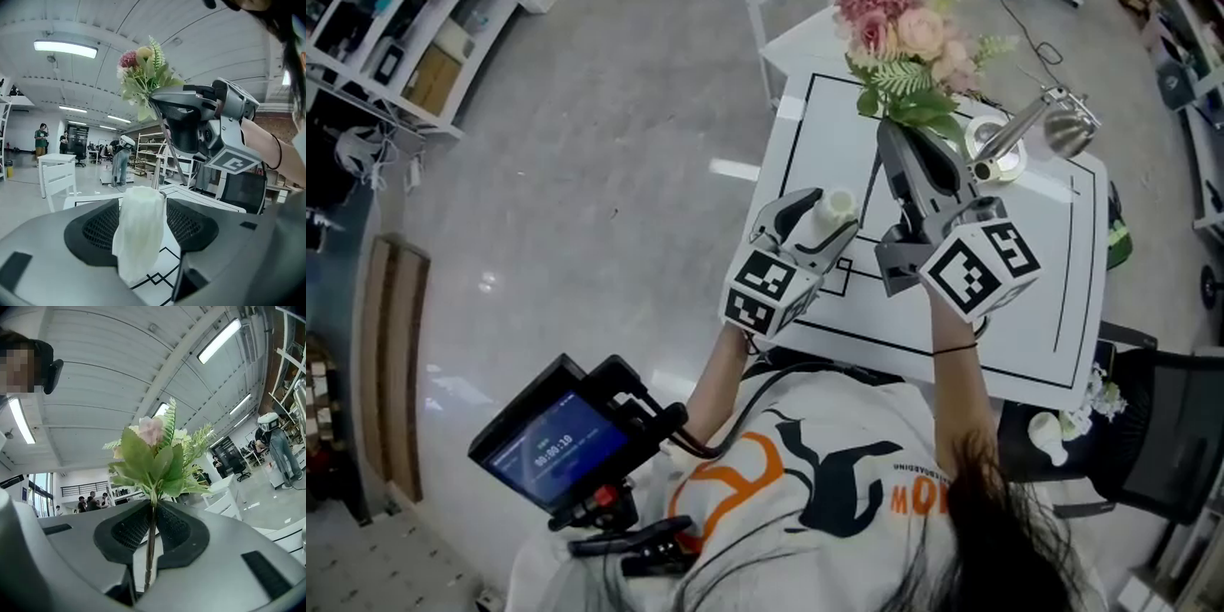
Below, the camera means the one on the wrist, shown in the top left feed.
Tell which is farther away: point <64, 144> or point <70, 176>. point <64, 144>
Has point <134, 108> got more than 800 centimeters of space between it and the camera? No
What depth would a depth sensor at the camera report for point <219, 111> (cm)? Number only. 12
